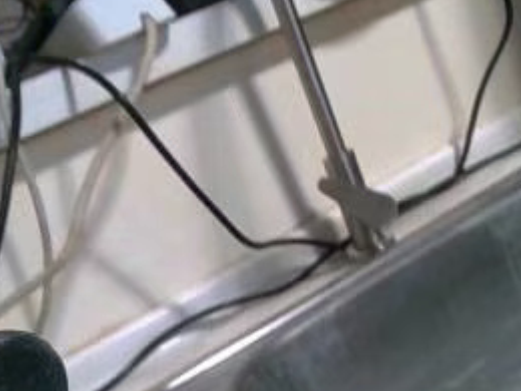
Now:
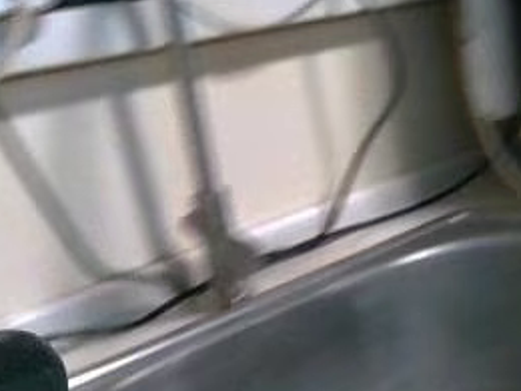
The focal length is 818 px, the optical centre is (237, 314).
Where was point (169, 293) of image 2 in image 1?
[318, 251]
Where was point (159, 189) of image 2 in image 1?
[293, 159]
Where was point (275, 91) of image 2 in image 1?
[391, 45]
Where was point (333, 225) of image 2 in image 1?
[466, 162]
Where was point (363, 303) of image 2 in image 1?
[503, 233]
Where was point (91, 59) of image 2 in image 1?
[216, 54]
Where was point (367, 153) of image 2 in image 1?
[487, 87]
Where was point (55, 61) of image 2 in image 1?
[185, 62]
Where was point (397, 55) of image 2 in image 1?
out of view
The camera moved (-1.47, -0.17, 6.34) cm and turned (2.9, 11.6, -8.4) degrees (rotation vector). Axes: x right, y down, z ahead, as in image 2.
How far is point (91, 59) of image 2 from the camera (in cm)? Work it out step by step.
Match in image 1: (216, 54)
Lens distortion: small
Without the rotation = (216, 54) rotated by (-2.9, -11.6, 8.4) degrees = (85, 81)
Parallax in y = 81 − 59 = 22 px
Pixels from centre = 81 − 314 = -233 px
Depth = (focal length × move down − pixels from centre × move ahead) ÷ parallax = (818 × (-0.17) − (-233) × 6.34) ÷ 22 = (-139.06 − (-1477.22)) ÷ 22 = 1338.16 ÷ 22 = 60.8 cm
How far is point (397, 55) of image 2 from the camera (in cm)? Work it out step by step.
Match in image 1: out of view, so can't triangulate
Depth by eye ≈ 82.4 cm
